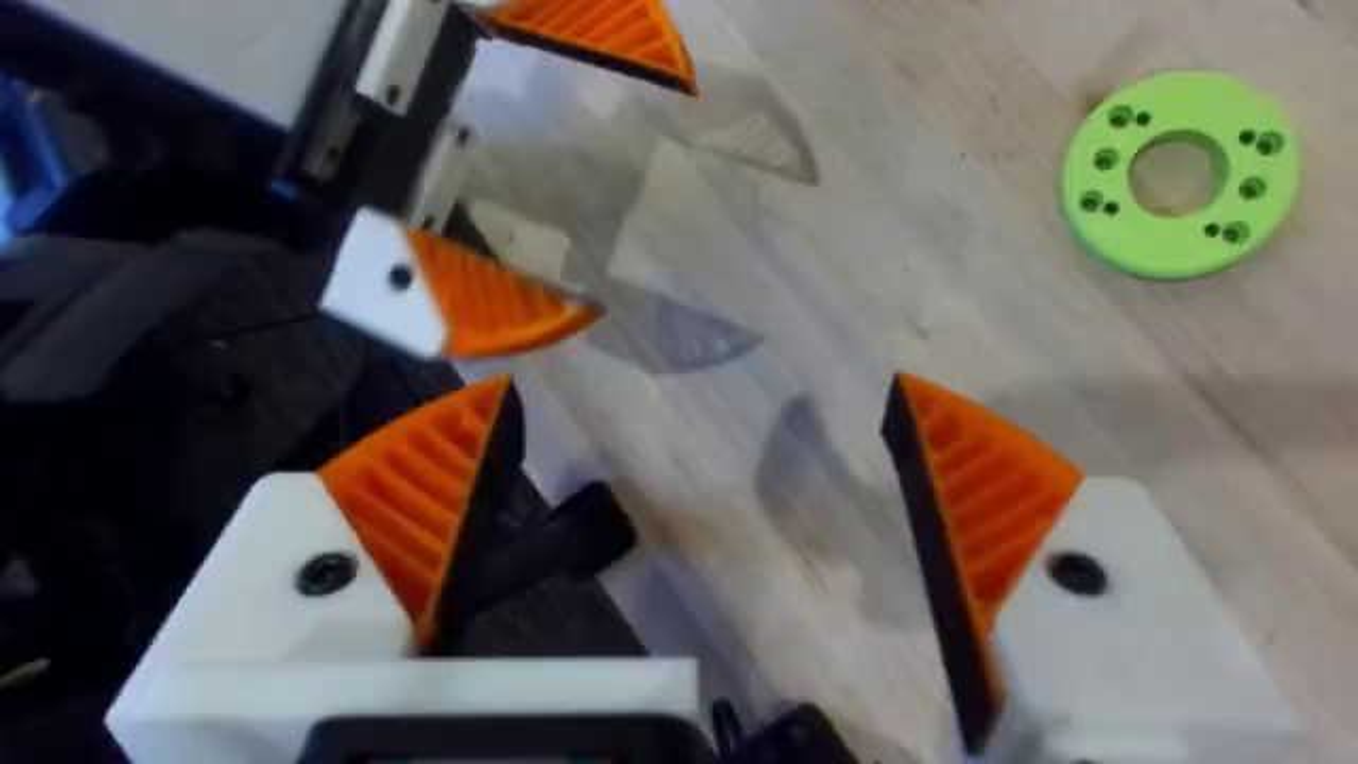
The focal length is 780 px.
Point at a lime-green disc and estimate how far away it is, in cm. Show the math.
Position in the image: (1195, 107)
Edge pixels: (1180, 73), (1180, 276)
Apparent size = 276 − 73 = 203 px
Real size ≈ 8.9 cm
Distance = focal length × real size / apparent size = 780 × 8.9 / 203 = 34.2 cm
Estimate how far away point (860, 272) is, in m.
0.408
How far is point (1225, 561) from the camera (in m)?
0.348
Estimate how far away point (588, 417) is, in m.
0.466
